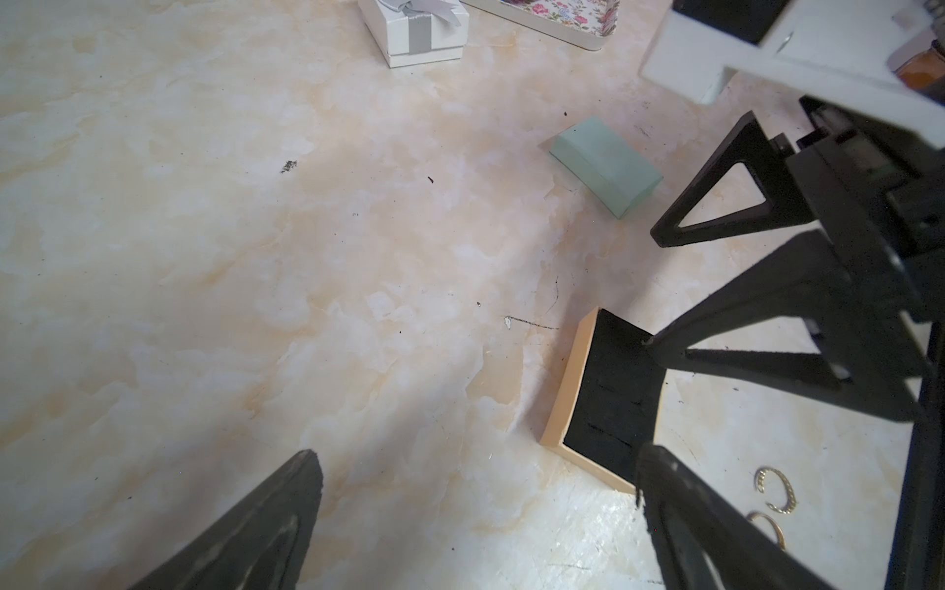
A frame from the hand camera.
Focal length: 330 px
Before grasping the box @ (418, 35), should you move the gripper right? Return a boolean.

False

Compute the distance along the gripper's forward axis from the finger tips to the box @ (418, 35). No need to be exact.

11 in.

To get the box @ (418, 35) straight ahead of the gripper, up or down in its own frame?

Up.

